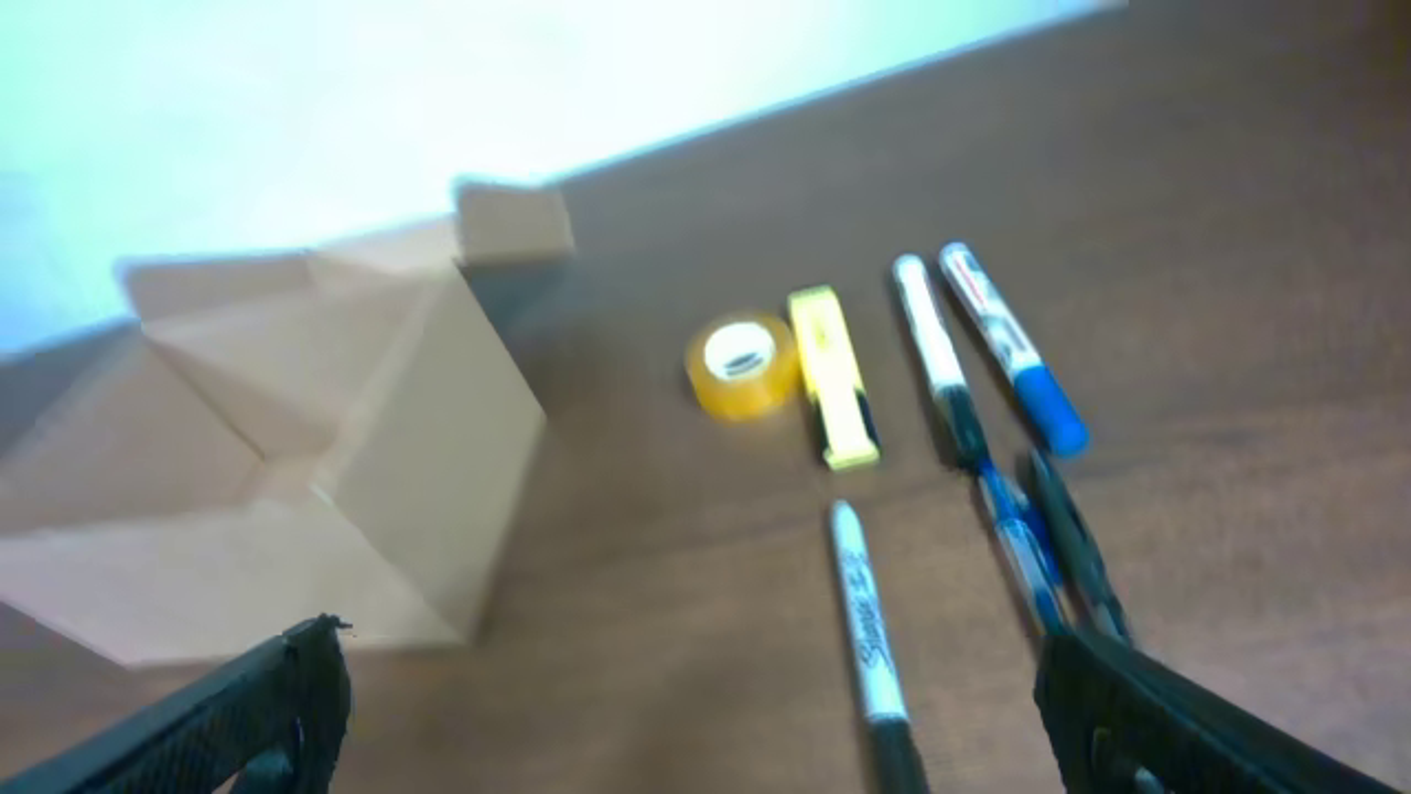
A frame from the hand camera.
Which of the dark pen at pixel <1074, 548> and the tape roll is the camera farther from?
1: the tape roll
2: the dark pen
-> 1
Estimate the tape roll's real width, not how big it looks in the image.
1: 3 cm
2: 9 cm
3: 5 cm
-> 3
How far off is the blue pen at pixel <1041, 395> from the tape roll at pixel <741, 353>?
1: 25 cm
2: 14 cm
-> 2
